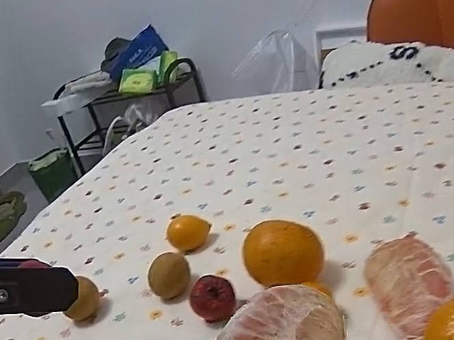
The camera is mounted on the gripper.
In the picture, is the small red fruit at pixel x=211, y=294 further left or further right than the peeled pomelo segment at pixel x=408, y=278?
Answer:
left
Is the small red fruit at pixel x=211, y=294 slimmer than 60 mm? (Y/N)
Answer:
Y
